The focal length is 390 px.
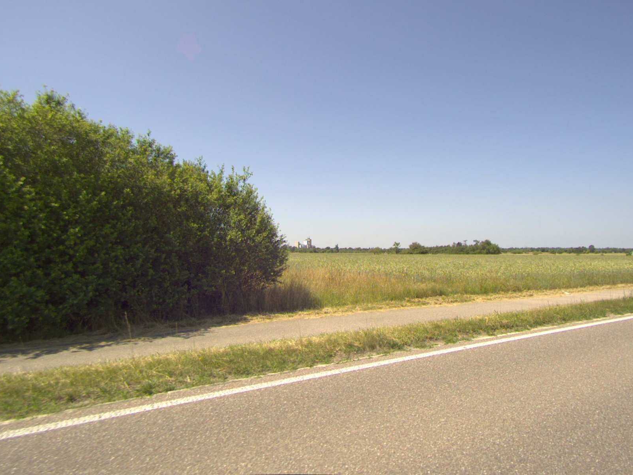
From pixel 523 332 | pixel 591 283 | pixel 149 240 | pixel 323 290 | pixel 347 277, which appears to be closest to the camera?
pixel 523 332

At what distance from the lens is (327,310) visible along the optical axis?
11.9 meters

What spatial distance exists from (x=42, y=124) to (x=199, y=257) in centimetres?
477

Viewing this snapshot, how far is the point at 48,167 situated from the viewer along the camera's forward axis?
26.9 feet

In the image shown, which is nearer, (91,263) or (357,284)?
(91,263)

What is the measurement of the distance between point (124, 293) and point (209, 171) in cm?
606

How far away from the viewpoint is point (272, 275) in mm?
12214

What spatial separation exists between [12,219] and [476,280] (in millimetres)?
17052

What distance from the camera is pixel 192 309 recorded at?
423 inches

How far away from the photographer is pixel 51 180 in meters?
8.70

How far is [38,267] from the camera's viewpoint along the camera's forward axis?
7972 millimetres

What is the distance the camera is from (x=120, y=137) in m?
10.3

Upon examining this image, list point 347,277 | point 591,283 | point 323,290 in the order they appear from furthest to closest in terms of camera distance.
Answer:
1. point 591,283
2. point 347,277
3. point 323,290

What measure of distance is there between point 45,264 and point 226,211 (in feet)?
17.9

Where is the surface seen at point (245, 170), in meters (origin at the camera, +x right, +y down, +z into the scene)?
(-2.31, -2.08, 12.45)

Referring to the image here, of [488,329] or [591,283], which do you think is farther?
[591,283]

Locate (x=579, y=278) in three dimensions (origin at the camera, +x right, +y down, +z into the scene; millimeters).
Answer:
(14698, 2187, 22638)

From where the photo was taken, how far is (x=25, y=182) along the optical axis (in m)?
8.14

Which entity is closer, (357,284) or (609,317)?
(609,317)

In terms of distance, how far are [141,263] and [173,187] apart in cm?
220

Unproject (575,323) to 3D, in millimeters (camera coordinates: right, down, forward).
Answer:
(4746, 1529, 7429)

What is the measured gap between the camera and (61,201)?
26.9 ft

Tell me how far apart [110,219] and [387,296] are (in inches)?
385
